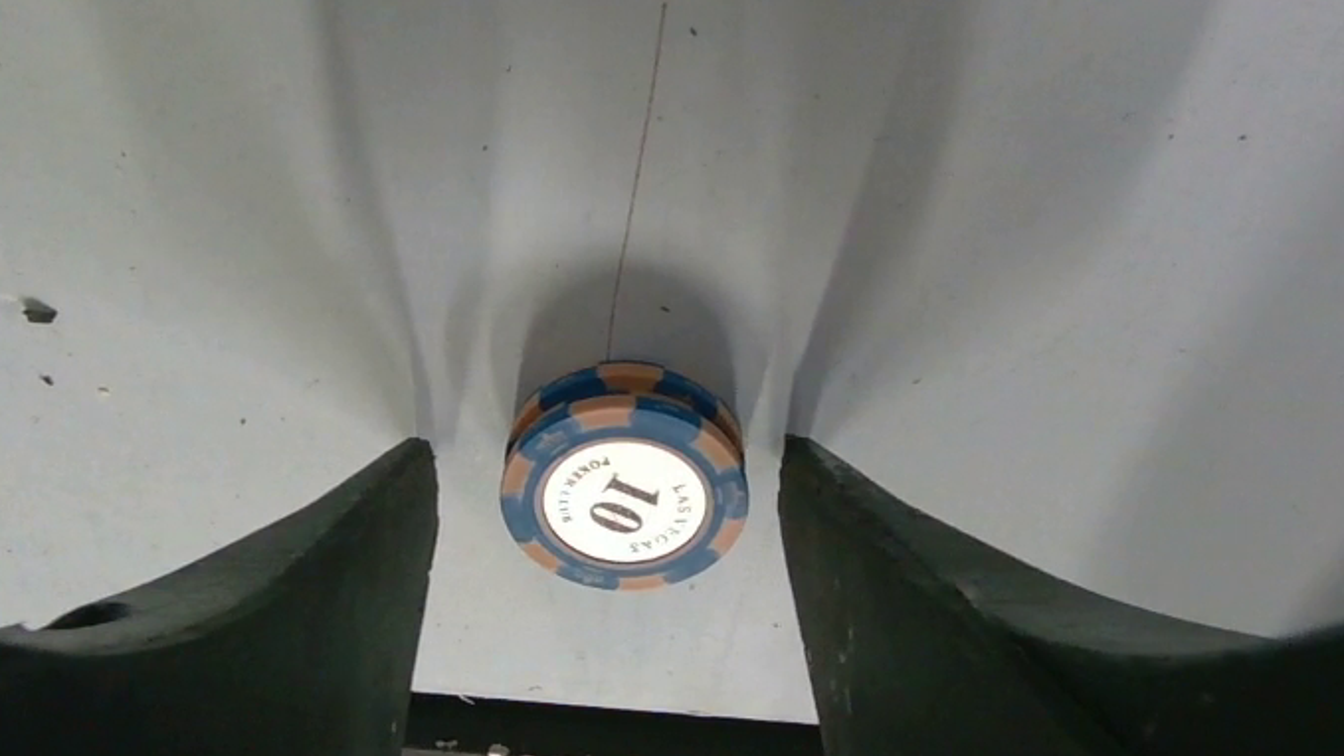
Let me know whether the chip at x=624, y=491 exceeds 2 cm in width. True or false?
true
